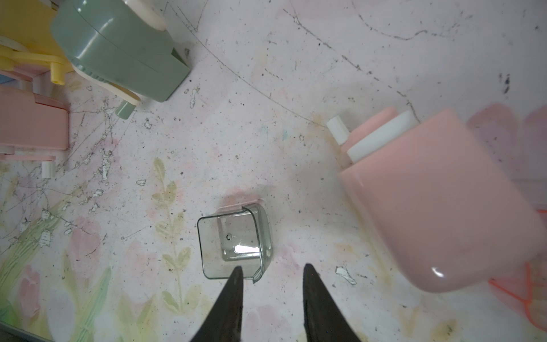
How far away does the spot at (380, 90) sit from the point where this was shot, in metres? 0.157 m
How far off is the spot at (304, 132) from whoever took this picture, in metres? 0.173 m
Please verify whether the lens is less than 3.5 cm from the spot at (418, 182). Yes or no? no
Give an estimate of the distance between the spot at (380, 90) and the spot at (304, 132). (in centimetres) 6.9 cm
